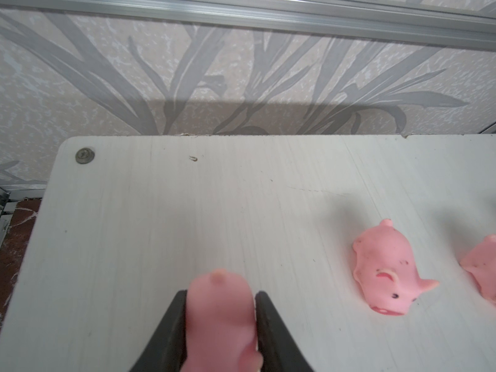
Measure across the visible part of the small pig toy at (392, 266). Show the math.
Real size: about 3.4 cm
Edges: (362, 289), (412, 252)
Size in the image = sqrt((412 - 362)^2 + (289 - 252)^2) = 62 px
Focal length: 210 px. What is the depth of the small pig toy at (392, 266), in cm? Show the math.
Depth = focal length * real size / size in the image = 210 * 3.4 / 62 = 11.5 cm
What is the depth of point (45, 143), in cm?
40.2
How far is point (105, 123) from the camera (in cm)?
38.2
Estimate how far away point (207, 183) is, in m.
0.155
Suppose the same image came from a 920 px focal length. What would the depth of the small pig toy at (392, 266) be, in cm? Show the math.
Depth = focal length * real size / size in the image = 920 * 3.4 / 62 = 50.5 cm
